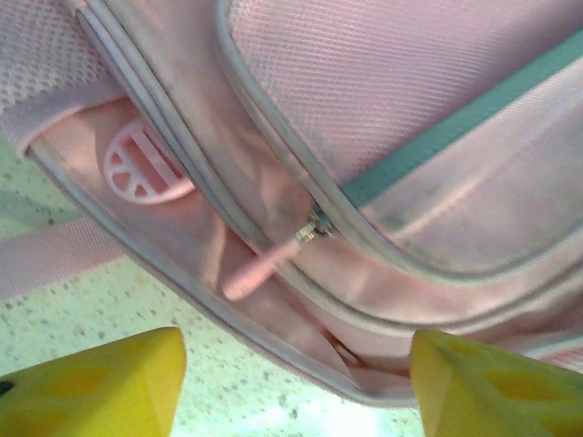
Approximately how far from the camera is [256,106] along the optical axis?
116 millimetres

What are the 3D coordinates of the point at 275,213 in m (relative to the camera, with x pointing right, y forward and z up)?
(-0.006, 0.128, 0.002)

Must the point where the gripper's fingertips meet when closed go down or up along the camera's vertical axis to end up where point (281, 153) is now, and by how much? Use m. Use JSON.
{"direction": "up", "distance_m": 0.055}

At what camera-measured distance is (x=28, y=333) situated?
6.12 inches

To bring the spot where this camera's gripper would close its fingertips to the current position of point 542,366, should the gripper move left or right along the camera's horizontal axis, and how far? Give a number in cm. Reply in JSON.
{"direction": "right", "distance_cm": 4.8}

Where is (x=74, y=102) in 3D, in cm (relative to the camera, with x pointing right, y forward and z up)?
(-7.7, 12.5, 4.1)

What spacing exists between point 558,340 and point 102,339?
0.208 m

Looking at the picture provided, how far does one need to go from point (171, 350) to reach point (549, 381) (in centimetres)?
7.9

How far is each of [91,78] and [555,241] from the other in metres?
0.183

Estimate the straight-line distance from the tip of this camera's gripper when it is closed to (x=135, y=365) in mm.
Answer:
40

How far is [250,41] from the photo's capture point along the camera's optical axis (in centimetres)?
11.5

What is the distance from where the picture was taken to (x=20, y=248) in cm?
15.6

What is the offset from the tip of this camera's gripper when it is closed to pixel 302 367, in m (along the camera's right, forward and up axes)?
(0.003, 0.043, -0.023)

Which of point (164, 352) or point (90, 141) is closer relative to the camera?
point (164, 352)

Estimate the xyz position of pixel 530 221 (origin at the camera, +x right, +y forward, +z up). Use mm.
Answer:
(90, 132, -1)

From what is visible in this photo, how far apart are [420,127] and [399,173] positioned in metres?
0.022

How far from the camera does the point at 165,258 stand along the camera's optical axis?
13.2 centimetres

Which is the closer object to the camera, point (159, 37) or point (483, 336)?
point (159, 37)

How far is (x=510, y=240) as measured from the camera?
0.427ft

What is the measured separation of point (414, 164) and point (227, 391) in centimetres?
14.4

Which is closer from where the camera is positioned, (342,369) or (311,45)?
(311,45)

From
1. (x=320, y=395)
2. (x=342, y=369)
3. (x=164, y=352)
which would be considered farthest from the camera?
(x=320, y=395)

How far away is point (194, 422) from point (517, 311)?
0.524 ft

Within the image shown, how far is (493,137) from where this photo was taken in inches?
5.15

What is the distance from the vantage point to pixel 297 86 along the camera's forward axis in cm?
11.7

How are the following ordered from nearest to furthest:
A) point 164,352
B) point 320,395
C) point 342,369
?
point 164,352 → point 342,369 → point 320,395

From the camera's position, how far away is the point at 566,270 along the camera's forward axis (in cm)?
15.2
